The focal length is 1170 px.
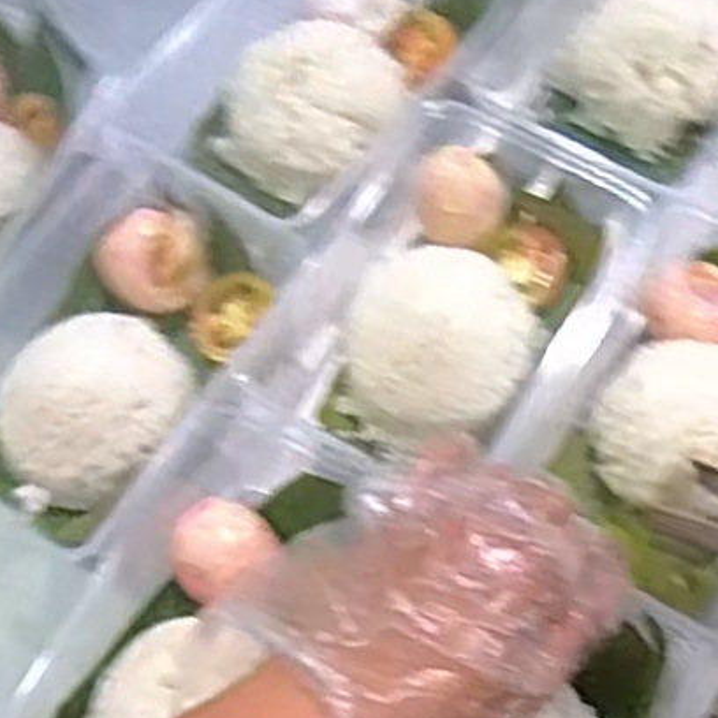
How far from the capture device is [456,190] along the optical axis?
520mm

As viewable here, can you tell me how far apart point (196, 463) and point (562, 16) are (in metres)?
0.29

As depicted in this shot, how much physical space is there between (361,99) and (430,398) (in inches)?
5.77

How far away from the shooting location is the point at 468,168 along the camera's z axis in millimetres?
531

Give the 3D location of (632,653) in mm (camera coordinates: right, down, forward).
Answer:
(108, 116, 451)

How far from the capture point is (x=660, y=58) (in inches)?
21.75

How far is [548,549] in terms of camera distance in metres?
0.39

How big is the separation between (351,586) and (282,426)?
6.80 inches

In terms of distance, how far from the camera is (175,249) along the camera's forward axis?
527 mm

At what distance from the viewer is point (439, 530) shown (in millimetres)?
390

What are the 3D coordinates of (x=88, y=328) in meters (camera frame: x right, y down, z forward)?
(-0.117, -0.013, 0.513)

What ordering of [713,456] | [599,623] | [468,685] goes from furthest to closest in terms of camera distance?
[713,456]
[599,623]
[468,685]

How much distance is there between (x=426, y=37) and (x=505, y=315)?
169 millimetres

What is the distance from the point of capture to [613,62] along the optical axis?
0.56m

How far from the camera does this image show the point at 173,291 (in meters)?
0.53

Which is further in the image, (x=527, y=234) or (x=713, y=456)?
(x=527, y=234)

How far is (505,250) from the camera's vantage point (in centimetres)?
55.4

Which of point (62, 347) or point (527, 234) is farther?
point (527, 234)

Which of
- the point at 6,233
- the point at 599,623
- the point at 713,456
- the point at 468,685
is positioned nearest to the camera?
the point at 468,685

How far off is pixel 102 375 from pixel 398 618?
0.19 meters

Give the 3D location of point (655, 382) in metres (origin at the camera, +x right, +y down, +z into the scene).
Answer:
(0.124, 0.010, 0.485)

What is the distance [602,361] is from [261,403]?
15.3 cm

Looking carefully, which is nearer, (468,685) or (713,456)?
(468,685)
